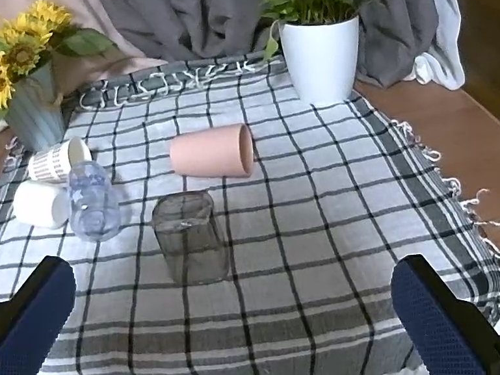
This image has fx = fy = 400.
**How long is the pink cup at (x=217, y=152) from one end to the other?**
Based on the photo, the length of the pink cup at (x=217, y=152) is estimated at 123 millimetres.

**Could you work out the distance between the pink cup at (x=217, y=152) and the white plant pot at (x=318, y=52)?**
From the pink cup at (x=217, y=152) to the white plant pot at (x=318, y=52) it is 246 millimetres.

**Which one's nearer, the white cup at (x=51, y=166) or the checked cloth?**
Out of the white cup at (x=51, y=166) and the checked cloth, closest to the camera is the checked cloth.

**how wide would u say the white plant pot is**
The true width of the white plant pot is 120 millimetres.

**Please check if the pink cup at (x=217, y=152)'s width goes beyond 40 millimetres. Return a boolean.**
true

